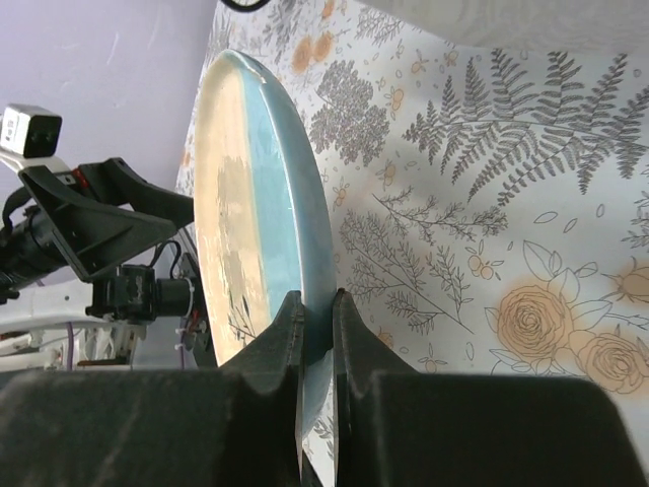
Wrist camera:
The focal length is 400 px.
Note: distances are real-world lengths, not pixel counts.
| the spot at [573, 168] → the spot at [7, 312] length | 67.2 cm |
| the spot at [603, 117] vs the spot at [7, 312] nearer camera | The spot at [603, 117] |
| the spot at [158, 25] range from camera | 70.8 cm |
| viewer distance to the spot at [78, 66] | 68.2 cm |
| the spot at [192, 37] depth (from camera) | 74.0 cm |
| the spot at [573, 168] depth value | 20.5 cm |
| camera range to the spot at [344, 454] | 6.2 cm |
